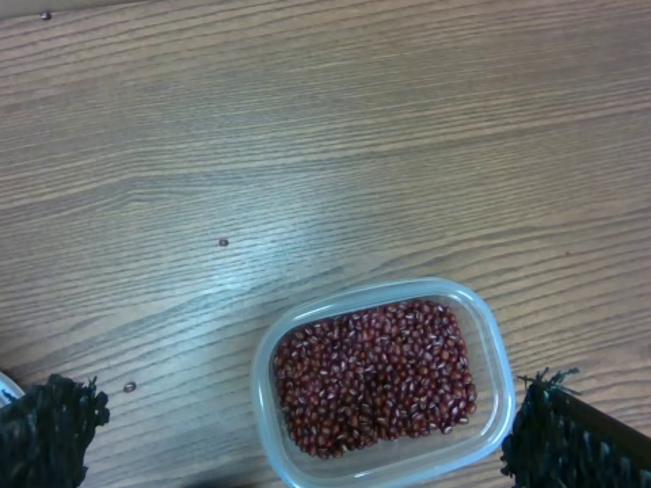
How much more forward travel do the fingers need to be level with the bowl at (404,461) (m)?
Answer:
Estimated 0.120 meters.
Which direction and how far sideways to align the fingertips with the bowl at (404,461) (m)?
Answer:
0.059 meters right to line up with the bowl at (404,461).
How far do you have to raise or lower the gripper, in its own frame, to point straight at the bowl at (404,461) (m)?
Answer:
Approximately 0.167 meters down.
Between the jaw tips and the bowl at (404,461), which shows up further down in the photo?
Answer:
The bowl at (404,461) is further down in the photo.
